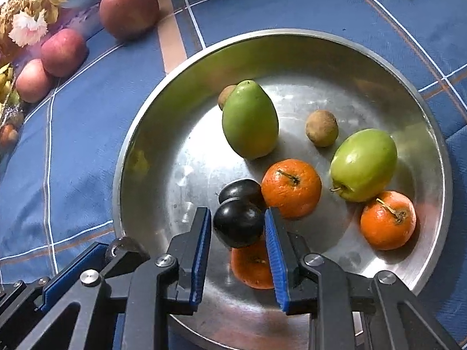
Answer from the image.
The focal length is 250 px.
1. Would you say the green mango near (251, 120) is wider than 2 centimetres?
Yep.
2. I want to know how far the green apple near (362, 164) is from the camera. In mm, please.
I'd estimate 125 millimetres.
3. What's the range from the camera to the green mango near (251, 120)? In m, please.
0.148 metres.
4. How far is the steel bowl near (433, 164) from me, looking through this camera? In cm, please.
12.0 centimetres, roughly.
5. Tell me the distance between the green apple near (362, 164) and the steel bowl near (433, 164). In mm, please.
I get 56 millimetres.
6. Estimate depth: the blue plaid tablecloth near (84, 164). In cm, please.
About 22.7 centimetres from the camera.
